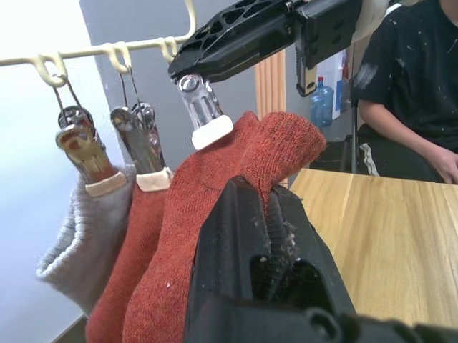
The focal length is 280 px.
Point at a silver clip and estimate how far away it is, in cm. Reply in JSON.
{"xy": [204, 113], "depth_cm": 14.2}
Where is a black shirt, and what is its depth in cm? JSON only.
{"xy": [408, 86], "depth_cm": 85.6}
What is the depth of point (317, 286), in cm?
6.0
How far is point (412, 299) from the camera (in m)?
0.281
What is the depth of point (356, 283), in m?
0.318
